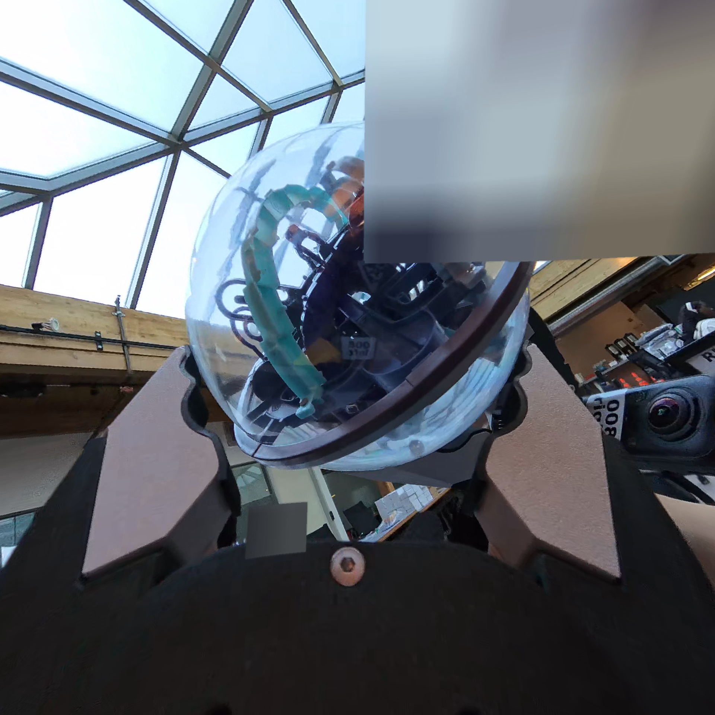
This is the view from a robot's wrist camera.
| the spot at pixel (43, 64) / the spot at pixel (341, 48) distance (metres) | 3.15 |
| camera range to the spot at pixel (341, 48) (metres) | 3.75 |
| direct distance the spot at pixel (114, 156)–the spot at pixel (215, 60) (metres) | 1.34 |
